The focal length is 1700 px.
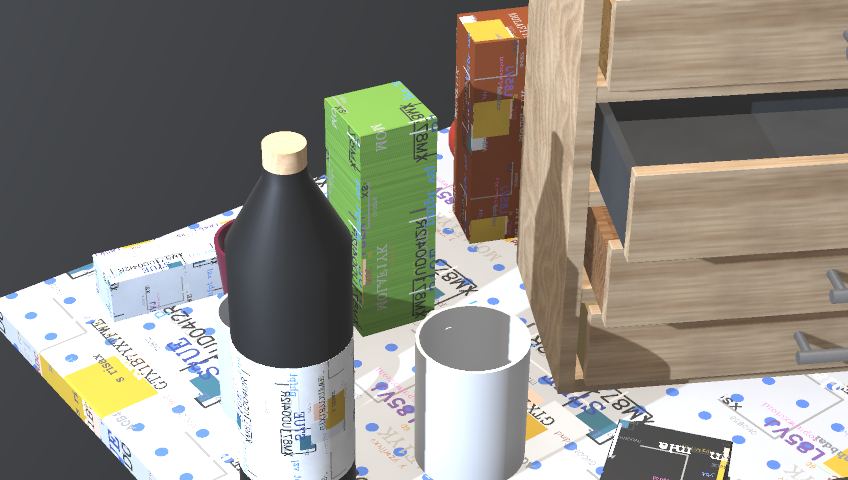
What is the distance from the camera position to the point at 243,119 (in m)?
1.715

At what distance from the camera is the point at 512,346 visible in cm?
131.7

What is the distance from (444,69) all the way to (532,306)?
17.57 inches

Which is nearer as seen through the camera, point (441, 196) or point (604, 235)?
point (604, 235)

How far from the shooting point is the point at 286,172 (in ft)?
3.688

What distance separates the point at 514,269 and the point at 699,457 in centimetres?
54.2

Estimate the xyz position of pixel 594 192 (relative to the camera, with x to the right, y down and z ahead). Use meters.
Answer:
(0.130, -0.036, 1.298)

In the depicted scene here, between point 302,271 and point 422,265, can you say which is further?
point 422,265

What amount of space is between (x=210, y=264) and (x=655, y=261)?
0.424m

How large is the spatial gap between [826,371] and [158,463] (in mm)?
560

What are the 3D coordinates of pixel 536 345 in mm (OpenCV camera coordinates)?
(97, 91, 1458)

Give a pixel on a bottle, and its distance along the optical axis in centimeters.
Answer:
[291,324], 115.8 centimeters

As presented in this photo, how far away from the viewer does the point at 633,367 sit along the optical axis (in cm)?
138.4

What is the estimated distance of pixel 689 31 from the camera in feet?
3.991

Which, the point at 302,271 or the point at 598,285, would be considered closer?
the point at 302,271

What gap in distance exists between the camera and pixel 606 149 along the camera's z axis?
126.6 centimetres

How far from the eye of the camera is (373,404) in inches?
54.74

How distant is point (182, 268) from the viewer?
4.866 feet
